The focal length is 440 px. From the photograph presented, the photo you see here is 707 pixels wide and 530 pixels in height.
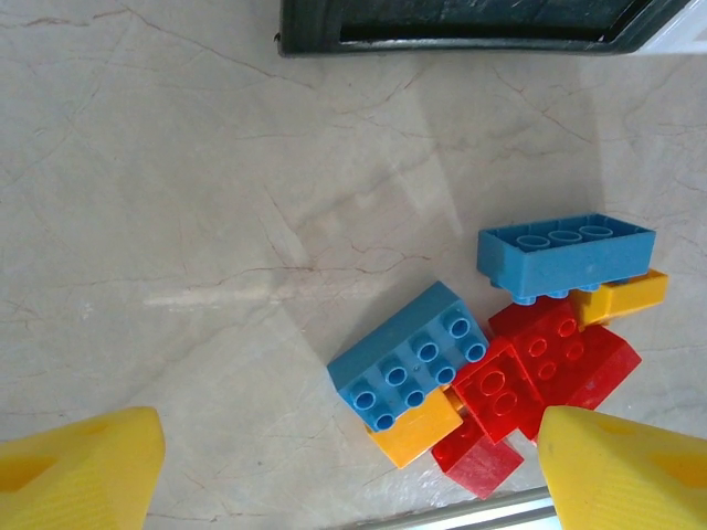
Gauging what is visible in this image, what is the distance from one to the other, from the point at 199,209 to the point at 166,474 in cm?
12.0

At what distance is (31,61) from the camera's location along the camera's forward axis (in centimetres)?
12.6

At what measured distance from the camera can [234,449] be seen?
0.637 feet

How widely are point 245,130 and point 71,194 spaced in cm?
6.1

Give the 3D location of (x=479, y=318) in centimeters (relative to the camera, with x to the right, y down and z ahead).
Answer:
(6.3, 2.5, 20.6)

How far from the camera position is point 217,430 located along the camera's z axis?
0.616 ft

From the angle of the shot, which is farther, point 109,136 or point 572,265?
point 572,265

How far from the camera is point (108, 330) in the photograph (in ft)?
0.523

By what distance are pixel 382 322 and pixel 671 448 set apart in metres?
0.127

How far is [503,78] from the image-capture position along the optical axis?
0.549ft

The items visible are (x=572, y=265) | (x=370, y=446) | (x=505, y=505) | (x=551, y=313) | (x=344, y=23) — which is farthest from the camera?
(x=505, y=505)

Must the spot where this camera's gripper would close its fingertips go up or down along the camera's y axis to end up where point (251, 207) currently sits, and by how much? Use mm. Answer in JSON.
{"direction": "up", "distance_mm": 57}

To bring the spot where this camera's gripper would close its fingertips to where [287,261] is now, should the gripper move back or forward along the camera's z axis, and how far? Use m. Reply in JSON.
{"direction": "forward", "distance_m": 0.077}

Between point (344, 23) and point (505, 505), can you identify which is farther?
point (505, 505)

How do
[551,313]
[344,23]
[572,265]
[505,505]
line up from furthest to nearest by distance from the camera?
1. [505,505]
2. [551,313]
3. [572,265]
4. [344,23]

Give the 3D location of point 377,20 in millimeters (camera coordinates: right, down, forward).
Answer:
(8, -65, 114)

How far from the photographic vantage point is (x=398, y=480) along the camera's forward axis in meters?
0.231

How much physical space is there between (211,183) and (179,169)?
11 millimetres

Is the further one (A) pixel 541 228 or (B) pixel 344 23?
(A) pixel 541 228

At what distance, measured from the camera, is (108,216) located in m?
0.146

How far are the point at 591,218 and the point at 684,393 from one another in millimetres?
164

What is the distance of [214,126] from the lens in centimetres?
14.5

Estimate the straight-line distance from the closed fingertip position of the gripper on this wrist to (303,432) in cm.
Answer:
11.8

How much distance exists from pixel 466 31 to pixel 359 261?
0.294 feet

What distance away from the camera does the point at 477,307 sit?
0.203 m

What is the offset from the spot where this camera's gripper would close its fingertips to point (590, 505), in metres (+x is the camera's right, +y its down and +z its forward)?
(0.042, 0.007, -0.018)

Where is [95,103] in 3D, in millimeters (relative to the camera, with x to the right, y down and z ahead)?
(-78, -51, 133)
